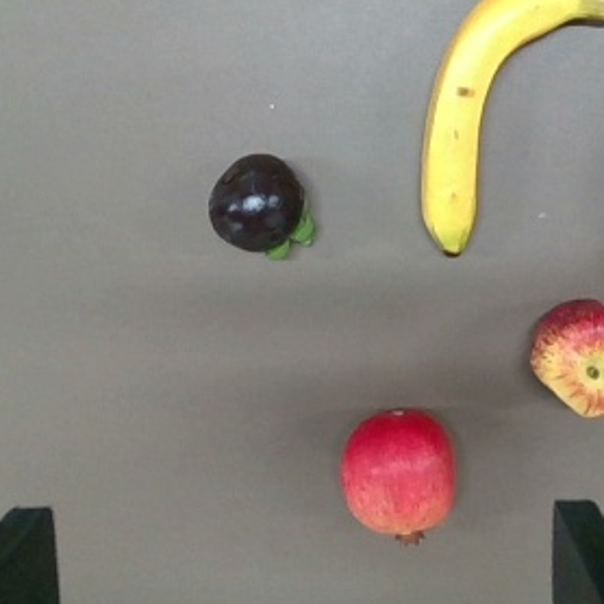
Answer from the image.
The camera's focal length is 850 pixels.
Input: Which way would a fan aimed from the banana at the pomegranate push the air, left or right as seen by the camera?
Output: Left
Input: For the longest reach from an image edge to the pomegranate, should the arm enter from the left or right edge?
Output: Left
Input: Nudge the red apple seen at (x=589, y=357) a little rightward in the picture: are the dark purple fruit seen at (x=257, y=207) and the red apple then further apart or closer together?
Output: Further apart
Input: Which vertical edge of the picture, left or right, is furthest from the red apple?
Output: Left
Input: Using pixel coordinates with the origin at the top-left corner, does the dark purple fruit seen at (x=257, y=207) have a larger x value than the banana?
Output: No
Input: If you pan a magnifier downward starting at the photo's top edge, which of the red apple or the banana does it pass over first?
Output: The banana
